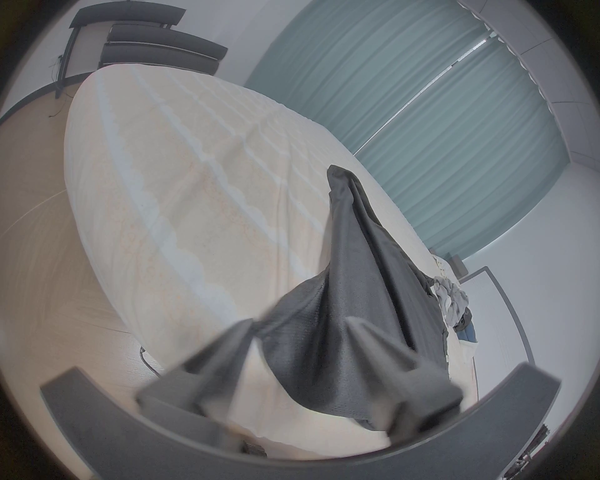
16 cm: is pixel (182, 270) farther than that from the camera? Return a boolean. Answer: False
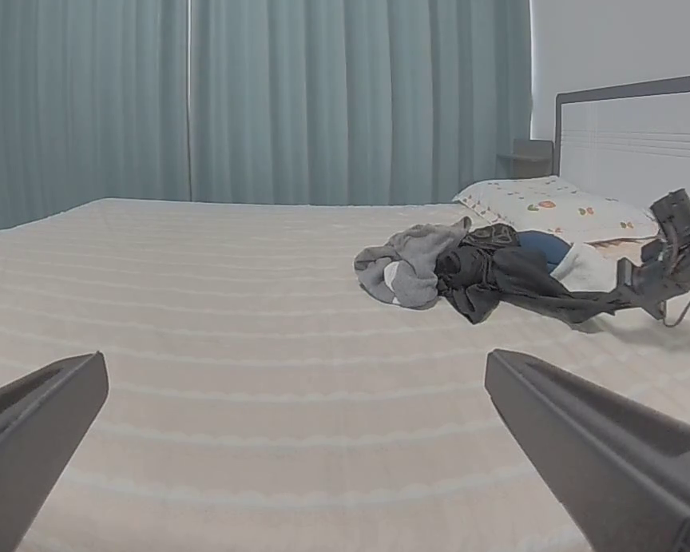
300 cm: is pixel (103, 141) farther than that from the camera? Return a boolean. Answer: False
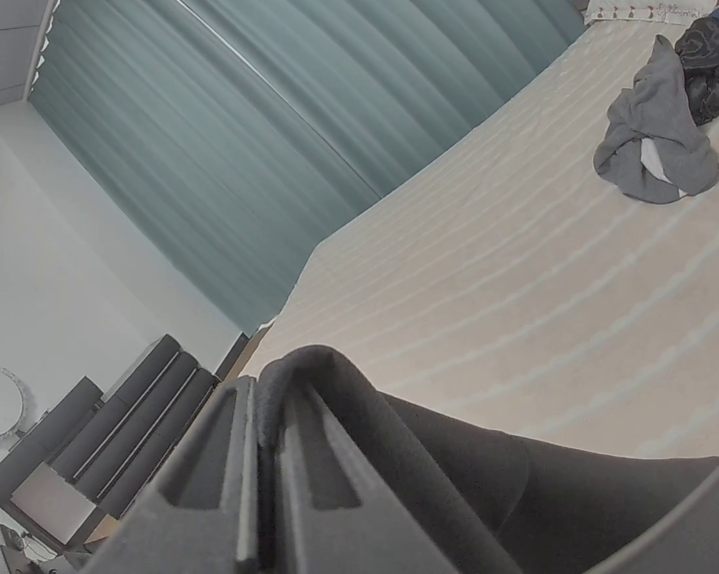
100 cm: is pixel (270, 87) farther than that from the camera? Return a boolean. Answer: True
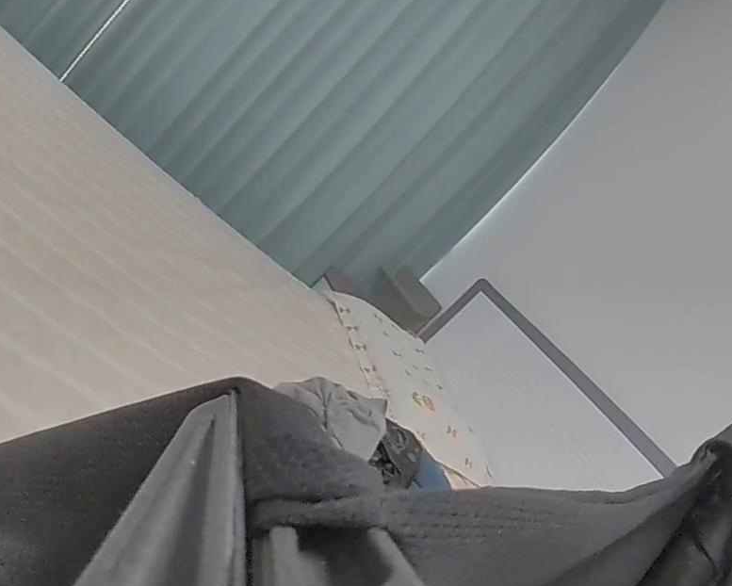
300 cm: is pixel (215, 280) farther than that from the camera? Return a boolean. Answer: False
